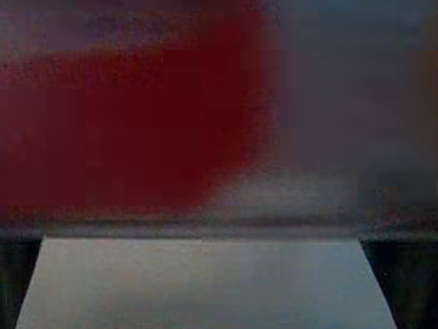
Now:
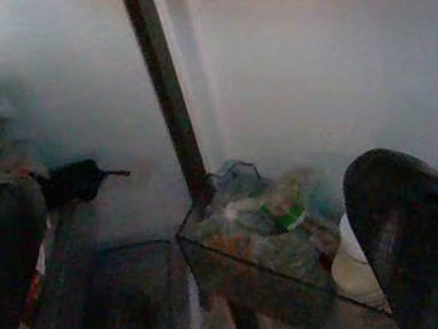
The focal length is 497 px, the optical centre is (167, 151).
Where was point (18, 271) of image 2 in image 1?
on the gripper
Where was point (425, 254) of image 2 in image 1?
on the gripper
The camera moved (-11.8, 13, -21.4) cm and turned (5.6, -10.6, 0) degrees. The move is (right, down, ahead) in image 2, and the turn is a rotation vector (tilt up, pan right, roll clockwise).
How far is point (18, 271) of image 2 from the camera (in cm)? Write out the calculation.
Match in image 1: it moves with the camera, so can't triangulate
Depth ≈ 8.4 cm
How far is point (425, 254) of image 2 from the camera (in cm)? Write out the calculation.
Match in image 1: it moves with the camera, so can't triangulate
Depth ≈ 7.4 cm
